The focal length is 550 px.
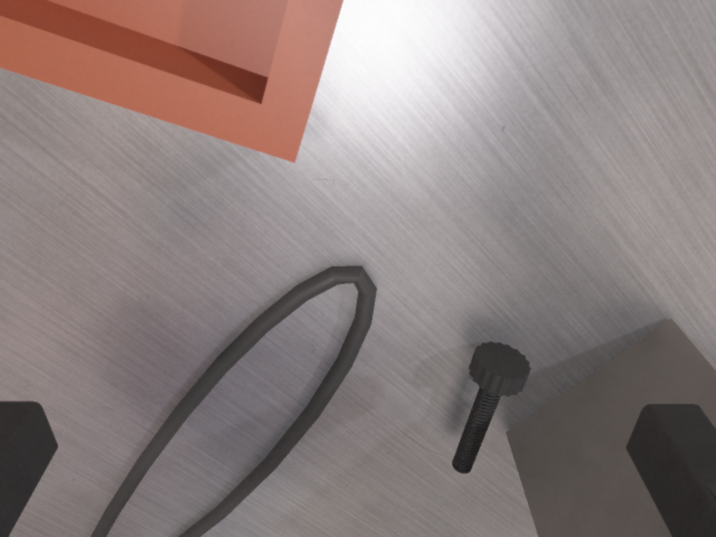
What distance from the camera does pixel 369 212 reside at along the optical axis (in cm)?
12.4

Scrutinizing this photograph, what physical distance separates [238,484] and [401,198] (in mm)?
106

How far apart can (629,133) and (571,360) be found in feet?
0.204

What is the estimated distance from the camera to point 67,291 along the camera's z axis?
0.135 m

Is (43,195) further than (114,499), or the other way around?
(114,499)

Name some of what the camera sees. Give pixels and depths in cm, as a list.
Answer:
- cube [594,434]: 13.7 cm
- bolt [496,379]: 13.3 cm

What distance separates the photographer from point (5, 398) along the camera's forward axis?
15.3 centimetres

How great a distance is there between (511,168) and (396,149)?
26mm

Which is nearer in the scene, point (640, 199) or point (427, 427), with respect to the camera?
point (640, 199)

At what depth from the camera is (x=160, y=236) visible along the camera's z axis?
0.417ft

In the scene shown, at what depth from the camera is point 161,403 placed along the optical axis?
154mm

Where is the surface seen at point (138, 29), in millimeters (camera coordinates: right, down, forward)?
(-41, -44, 101)

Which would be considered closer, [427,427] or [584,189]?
[584,189]

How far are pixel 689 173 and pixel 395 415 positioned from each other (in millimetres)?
96

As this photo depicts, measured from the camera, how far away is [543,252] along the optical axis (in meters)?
0.130

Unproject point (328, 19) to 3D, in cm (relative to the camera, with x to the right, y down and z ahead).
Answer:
(-0.5, -3.8, 8.4)

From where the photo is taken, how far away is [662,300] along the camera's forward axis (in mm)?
138

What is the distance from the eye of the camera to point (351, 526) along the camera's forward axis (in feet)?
0.604
